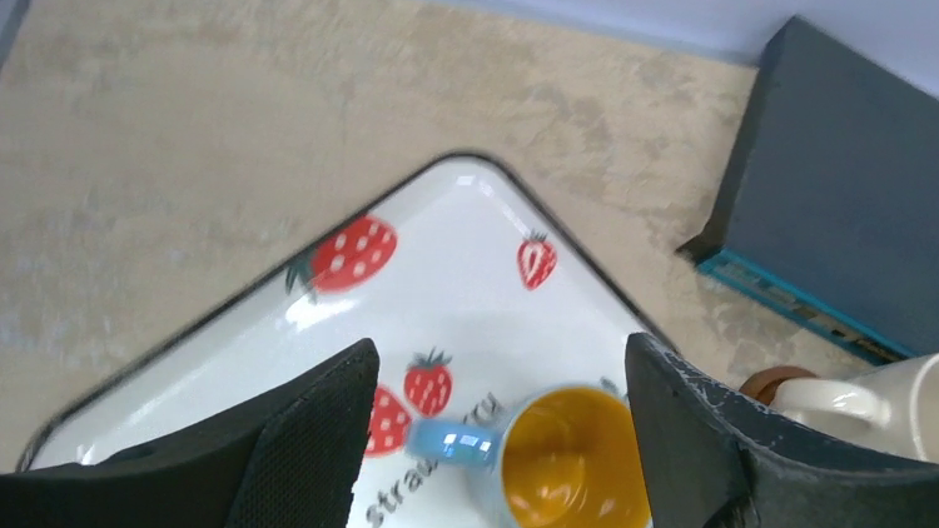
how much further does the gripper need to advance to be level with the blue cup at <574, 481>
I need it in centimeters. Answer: 4.9 cm in the pointing direction.
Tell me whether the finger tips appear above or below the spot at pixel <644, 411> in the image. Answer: The finger tips appear above the spot at pixel <644, 411> in the image.
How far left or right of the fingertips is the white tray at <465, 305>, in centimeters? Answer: Should be 4.2 cm left.
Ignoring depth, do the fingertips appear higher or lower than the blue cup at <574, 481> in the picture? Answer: The fingertips are higher in the picture.
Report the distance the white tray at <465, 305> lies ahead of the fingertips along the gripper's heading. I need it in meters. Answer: About 0.153 m.
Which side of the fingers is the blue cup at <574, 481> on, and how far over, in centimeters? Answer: 3.5 cm right, roughly.
